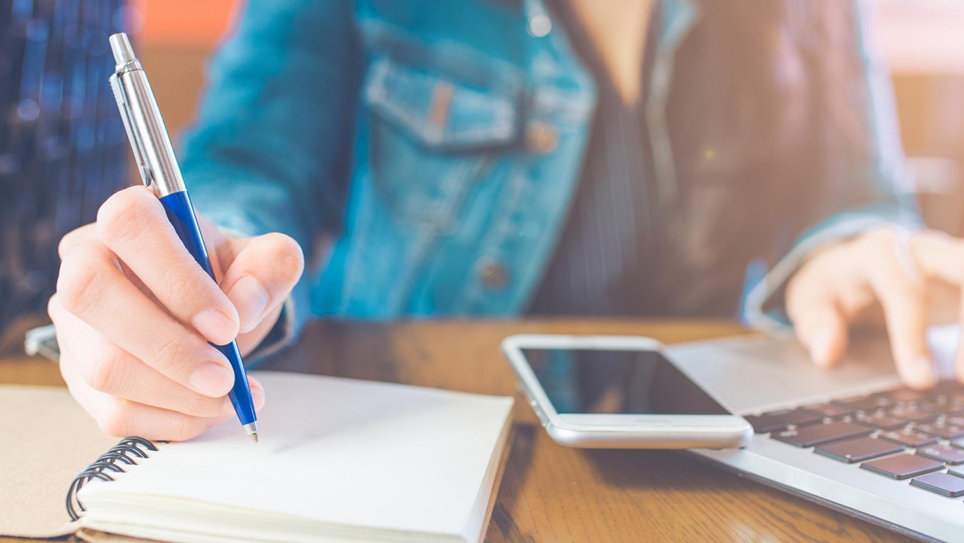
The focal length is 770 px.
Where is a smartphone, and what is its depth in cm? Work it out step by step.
Position in the image: (618, 395)
Edges: (504, 353), (751, 436)
Size in pixels = √((751 - 504)² + (436 - 353)²) = 261 px
Actual size ≈ 9.4 cm
Distance from the camera = focal length · actual size / size in pixels = 770 · 9.4 / 261 = 27.7 cm
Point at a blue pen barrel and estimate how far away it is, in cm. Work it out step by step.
Position in the image: (200, 254)
Edges: (174, 192), (250, 422)
Size in pixels = √((250 - 174)² + (422 - 192)²) = 242 px
Actual size ≈ 7.2 cm
Distance from the camera = focal length · actual size / size in pixels = 770 · 7.2 / 242 = 22.9 cm
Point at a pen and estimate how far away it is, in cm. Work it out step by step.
Position in the image: (169, 188)
Edges: (115, 35), (256, 441)
Size in pixels = √((256 - 115)² + (441 - 35)²) = 430 px
Actual size ≈ 12.7 cm
Distance from the camera = focal length · actual size / size in pixels = 770 · 12.7 / 430 = 22.7 cm
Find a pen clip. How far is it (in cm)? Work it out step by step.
Position in the image: (130, 129)
Edges: (113, 74), (149, 185)
Size in pixels = √((149 - 113)² + (185 - 74)²) = 117 px
Actual size ≈ 3.5 cm
Distance from the camera = focal length · actual size / size in pixels = 770 · 3.5 / 117 = 23.0 cm
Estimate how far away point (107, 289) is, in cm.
22.0
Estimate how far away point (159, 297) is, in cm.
22.2
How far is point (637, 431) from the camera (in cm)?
24.2
